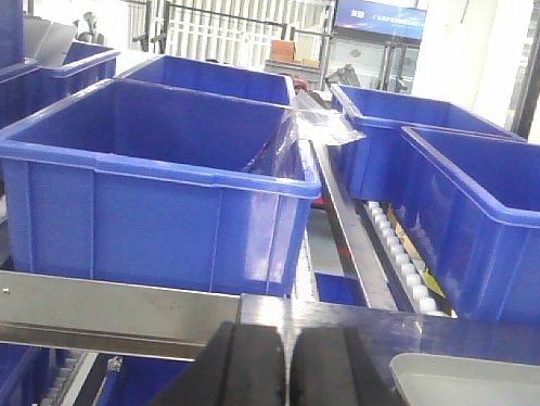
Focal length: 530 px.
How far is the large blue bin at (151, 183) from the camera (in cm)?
55.9
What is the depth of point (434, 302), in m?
0.744
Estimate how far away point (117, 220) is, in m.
0.593
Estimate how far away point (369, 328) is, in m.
0.575
